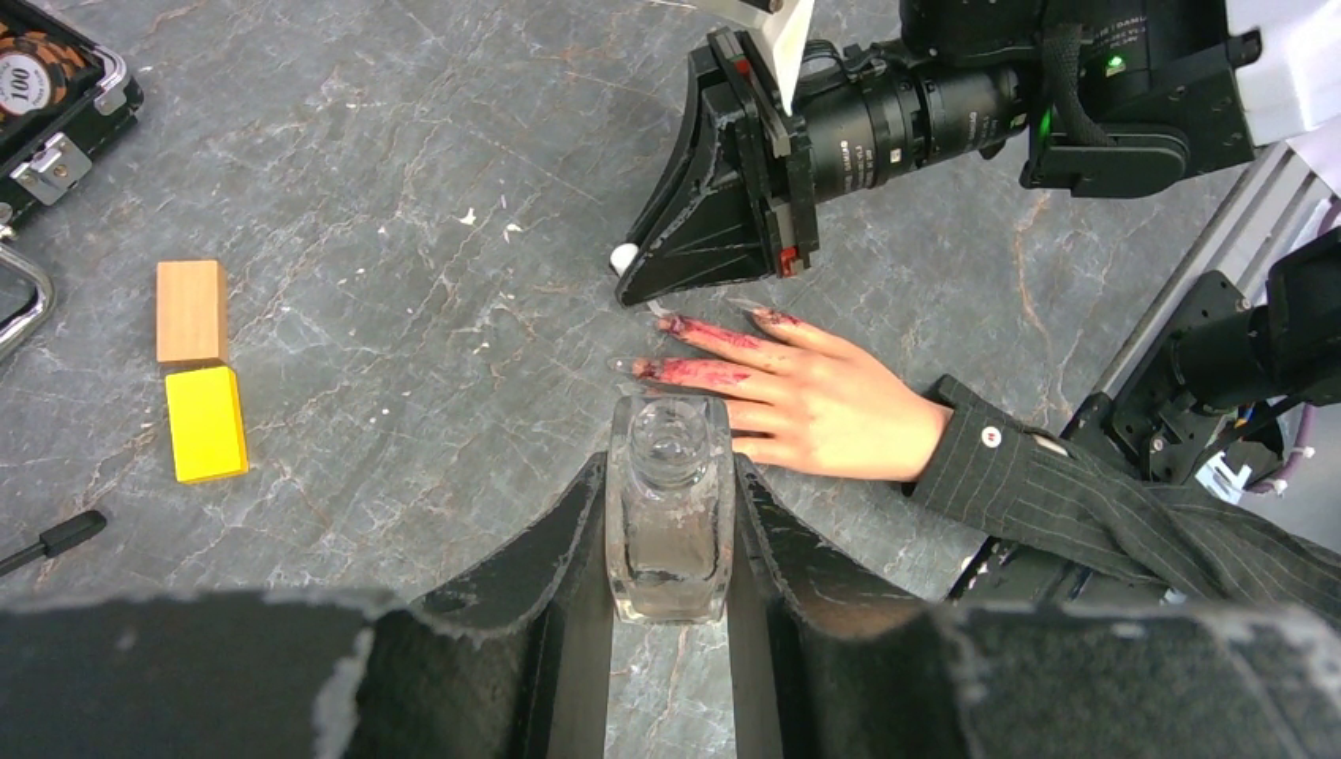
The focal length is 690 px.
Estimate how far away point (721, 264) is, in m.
0.343
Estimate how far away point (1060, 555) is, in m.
0.403
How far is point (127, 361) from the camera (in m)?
0.316
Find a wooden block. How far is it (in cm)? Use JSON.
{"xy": [193, 288], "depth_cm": 32.1}
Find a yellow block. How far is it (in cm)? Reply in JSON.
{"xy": [203, 391], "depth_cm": 31.0}
